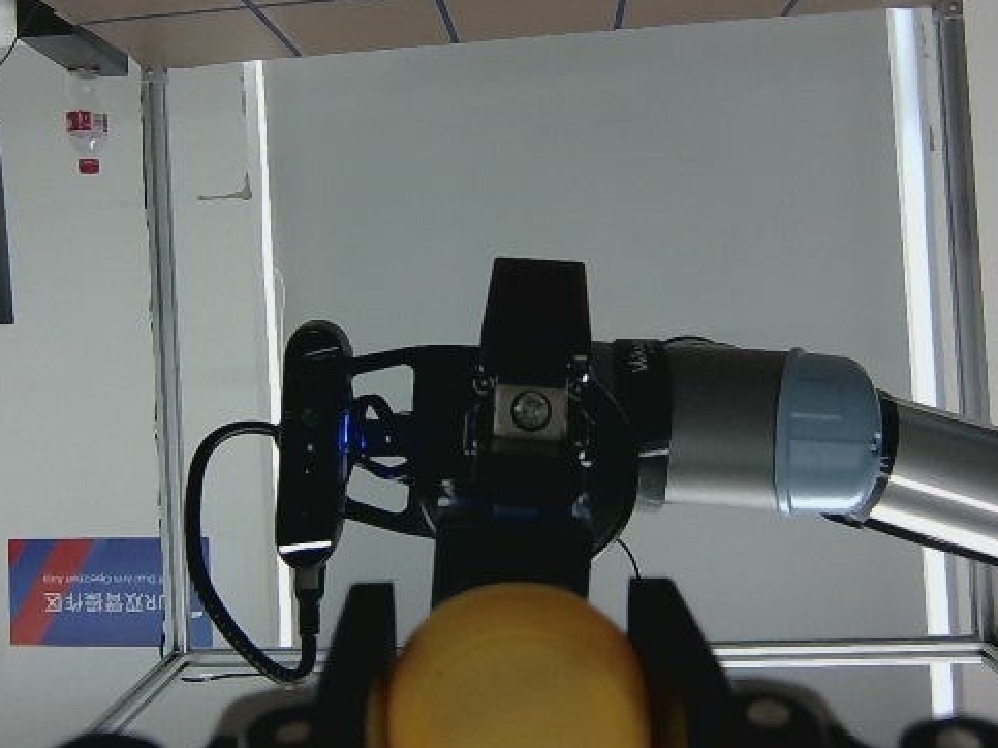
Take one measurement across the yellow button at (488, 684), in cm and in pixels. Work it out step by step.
True size ≈ 3.4 cm
Edge pixels: (391, 684), (643, 684)
Size in pixels = 643 - 391 = 252 px
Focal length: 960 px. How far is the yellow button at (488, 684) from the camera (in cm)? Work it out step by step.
Depth = focal length · true size / size in pixels = 960 · 3.4 / 252 = 13.0 cm
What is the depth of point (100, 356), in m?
2.596
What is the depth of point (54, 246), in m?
2.620
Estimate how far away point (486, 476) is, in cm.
24.9
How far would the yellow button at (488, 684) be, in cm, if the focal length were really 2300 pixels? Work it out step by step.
Depth = focal length · true size / size in pixels = 2300 · 3.4 / 252 = 31.0 cm
